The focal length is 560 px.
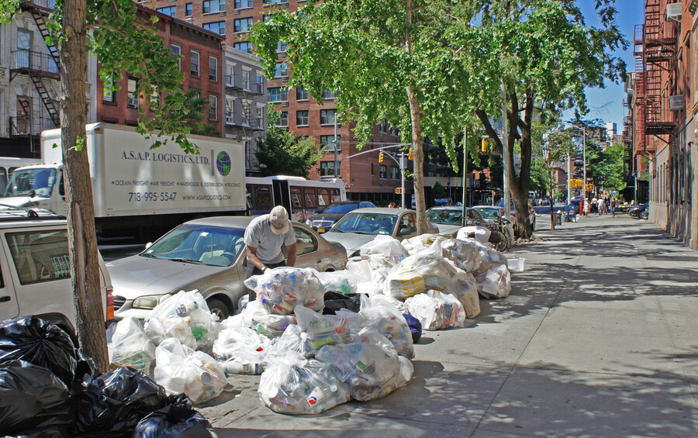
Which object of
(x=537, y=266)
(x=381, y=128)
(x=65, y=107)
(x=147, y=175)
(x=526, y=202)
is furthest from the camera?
(x=381, y=128)

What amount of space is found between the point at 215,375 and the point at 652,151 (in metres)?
39.1

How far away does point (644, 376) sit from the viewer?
210 inches

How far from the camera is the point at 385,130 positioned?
197ft

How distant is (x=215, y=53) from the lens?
141 feet

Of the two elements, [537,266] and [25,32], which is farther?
[25,32]

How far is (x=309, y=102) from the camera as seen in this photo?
5603 centimetres

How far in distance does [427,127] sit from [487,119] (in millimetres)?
9562

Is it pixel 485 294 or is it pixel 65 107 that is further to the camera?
pixel 485 294

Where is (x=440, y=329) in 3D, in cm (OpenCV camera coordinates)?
(120, 143, 730)

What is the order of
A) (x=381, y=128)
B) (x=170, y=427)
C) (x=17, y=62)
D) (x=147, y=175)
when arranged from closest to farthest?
(x=170, y=427) → (x=147, y=175) → (x=17, y=62) → (x=381, y=128)

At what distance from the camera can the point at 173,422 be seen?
3.29m

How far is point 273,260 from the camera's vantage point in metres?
6.98

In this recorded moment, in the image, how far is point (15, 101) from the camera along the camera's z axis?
2841 cm

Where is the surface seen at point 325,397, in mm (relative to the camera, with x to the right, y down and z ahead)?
(-191, 1439, 4523)

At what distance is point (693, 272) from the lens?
1229 cm

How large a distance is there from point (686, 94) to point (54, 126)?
96.7ft

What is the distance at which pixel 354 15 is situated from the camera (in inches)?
437

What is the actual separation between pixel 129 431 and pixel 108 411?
18 cm

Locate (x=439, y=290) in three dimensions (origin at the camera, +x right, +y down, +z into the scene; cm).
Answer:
(128, 101, 793)

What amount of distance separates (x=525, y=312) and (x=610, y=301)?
5.83ft

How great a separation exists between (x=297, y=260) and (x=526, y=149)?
16.4m

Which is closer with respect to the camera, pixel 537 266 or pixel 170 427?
pixel 170 427
